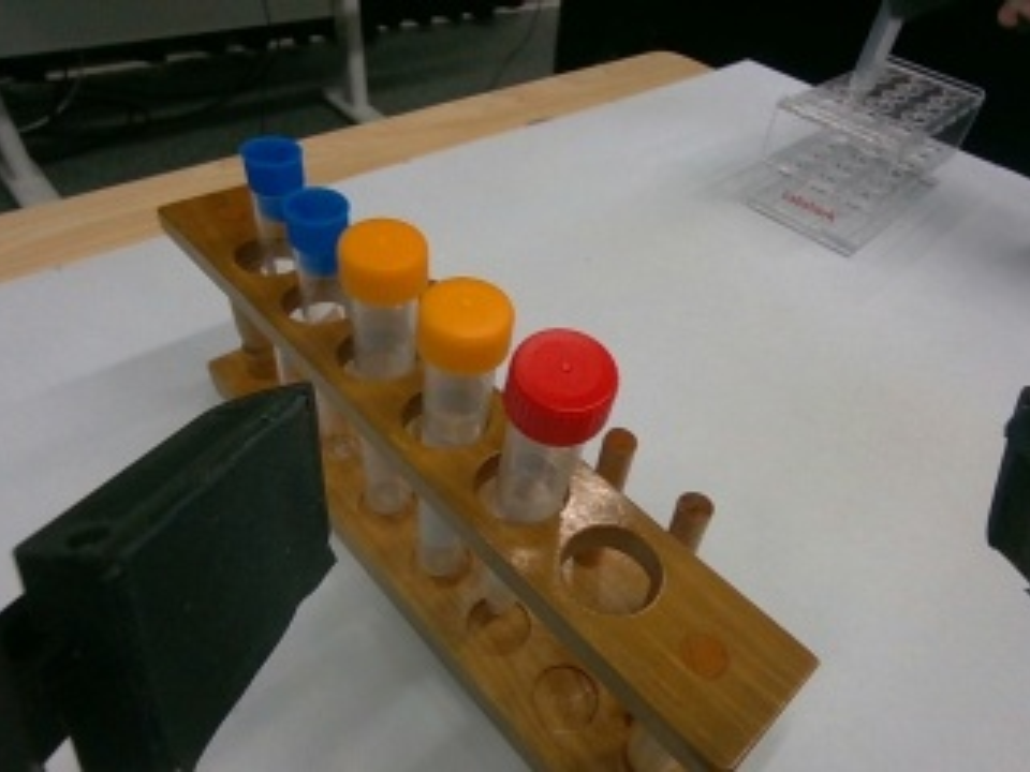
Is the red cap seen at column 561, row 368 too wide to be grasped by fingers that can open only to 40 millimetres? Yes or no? no
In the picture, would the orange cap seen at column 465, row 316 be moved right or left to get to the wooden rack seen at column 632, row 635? right
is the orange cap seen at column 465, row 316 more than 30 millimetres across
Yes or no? no
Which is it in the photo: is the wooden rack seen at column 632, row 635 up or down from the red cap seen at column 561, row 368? down
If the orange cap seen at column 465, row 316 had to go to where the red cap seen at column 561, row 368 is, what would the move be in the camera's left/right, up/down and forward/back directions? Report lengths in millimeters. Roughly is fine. right 21 millimetres / down 11 millimetres / back 18 millimetres
